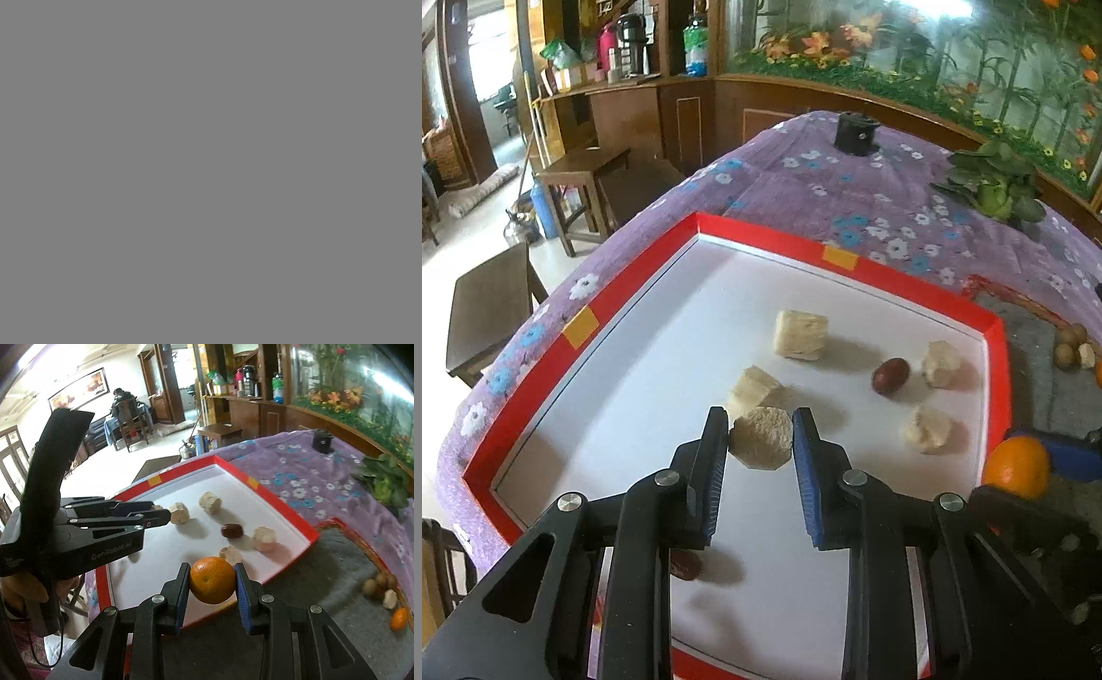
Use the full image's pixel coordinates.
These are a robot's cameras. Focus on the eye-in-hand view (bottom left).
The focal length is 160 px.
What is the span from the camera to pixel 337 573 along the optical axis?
146 millimetres

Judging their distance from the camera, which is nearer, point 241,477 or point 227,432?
point 241,477

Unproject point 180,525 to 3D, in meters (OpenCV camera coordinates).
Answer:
(-0.038, 0.019, 0.231)

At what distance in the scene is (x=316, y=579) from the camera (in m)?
0.149

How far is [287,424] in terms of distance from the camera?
117.3cm

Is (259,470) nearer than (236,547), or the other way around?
(236,547)

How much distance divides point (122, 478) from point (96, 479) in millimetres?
672

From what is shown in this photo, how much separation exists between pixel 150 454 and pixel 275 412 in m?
1.875

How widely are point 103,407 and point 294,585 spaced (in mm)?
4952

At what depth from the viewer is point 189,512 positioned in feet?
0.810

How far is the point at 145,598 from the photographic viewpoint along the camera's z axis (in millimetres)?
159

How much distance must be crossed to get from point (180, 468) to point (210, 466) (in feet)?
0.217

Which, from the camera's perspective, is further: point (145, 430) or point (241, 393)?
point (145, 430)

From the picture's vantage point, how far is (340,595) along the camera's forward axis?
125mm

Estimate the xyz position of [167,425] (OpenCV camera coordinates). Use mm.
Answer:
(-901, -2003, 3280)

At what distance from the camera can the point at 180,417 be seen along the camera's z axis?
3.248 metres

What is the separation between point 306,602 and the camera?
134mm
